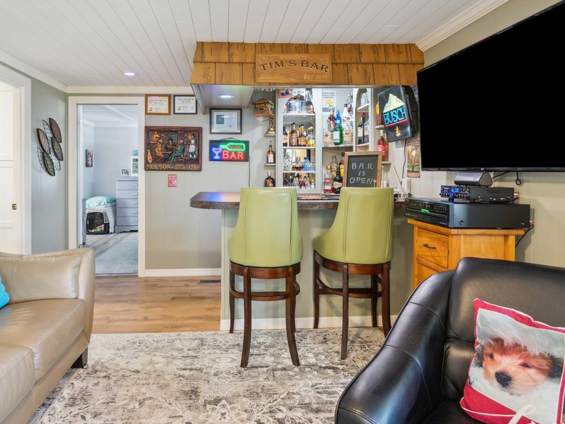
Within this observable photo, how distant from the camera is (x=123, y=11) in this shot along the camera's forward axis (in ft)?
6.58

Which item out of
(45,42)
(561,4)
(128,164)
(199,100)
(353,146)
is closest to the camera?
(561,4)

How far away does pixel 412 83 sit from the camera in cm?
291

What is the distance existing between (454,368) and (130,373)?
1.79 m

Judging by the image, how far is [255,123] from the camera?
409 cm

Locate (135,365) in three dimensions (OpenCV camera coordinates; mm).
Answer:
(-973, 1005, 2097)

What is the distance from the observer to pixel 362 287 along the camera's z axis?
8.87ft

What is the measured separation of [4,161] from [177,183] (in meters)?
1.85

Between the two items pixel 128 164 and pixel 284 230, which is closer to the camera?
pixel 284 230

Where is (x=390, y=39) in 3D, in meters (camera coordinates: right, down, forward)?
(0.90, -1.47, 2.77)

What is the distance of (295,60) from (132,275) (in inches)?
129

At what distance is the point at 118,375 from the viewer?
1.98 m

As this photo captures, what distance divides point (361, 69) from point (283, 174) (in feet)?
4.87

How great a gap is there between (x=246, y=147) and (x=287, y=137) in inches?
22.9

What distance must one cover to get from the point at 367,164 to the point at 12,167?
354 centimetres

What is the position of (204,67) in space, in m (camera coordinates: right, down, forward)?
(-0.67, -1.23, 2.61)

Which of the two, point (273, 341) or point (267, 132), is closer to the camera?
point (273, 341)

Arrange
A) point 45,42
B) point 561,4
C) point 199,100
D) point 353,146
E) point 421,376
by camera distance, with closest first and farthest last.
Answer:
1. point 421,376
2. point 561,4
3. point 45,42
4. point 199,100
5. point 353,146

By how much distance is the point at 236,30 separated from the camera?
2.41 meters

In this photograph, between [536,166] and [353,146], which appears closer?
[536,166]

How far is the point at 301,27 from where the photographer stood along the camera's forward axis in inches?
95.5

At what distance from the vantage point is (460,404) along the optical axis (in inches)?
47.1

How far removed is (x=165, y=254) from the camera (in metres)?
4.14
